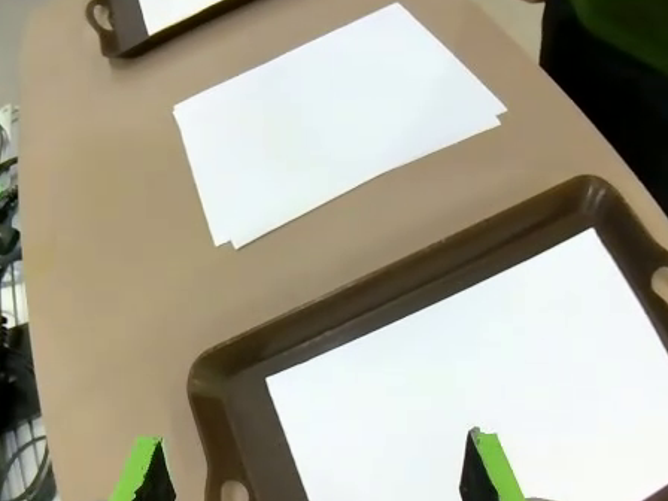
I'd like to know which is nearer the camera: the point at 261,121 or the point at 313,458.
the point at 313,458
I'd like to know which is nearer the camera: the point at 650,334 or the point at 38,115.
the point at 650,334
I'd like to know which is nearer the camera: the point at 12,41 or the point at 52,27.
the point at 52,27
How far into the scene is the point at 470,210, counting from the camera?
45.7 cm
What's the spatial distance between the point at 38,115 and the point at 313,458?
59.9 cm
